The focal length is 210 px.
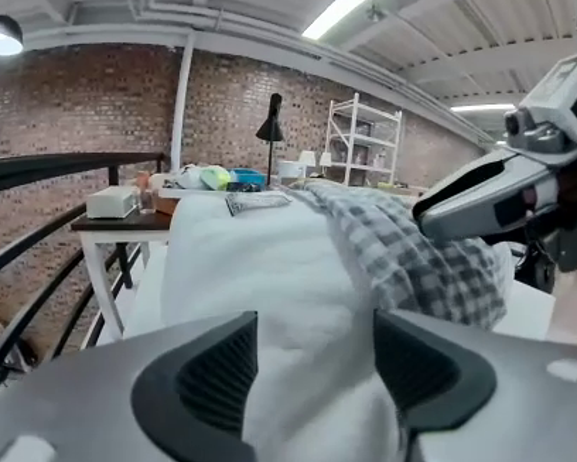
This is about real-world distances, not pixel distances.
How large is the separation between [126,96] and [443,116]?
6.027 metres

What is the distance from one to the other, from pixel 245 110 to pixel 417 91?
3.012 meters

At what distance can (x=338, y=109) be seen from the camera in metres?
2.848

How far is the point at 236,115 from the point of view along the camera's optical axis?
8.535ft

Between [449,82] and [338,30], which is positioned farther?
[449,82]

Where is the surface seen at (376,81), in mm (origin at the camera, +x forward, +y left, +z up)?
(3045, -1528, 2642)

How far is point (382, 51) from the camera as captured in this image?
249.1 centimetres

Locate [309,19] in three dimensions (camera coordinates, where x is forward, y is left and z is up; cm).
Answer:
(202.1, -20.3, 276.3)

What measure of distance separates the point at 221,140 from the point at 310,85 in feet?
5.167

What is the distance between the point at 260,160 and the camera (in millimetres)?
2911

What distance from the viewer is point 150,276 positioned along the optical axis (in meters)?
0.380

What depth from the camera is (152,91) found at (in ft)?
7.015

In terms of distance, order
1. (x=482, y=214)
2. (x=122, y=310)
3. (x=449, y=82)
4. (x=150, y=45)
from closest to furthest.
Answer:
(x=482, y=214) < (x=122, y=310) < (x=150, y=45) < (x=449, y=82)

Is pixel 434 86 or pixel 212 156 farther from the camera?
pixel 434 86

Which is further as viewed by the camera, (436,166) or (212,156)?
(436,166)

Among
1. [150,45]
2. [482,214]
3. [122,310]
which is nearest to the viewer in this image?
[482,214]

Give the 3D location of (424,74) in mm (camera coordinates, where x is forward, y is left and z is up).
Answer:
(2588, -2246, 2603)

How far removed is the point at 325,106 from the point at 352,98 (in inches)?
22.38

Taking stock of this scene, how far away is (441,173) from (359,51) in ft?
11.740

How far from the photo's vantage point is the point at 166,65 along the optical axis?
6.819 ft

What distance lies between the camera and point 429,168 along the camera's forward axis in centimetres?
422.0

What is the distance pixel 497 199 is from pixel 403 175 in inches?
181.59

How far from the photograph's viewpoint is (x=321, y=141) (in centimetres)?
313.2
